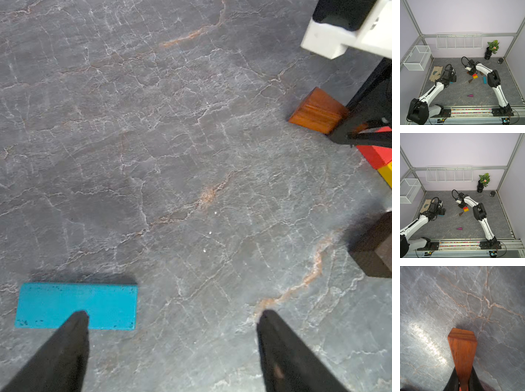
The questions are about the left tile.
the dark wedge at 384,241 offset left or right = right: 18 cm
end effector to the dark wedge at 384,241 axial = 10 cm
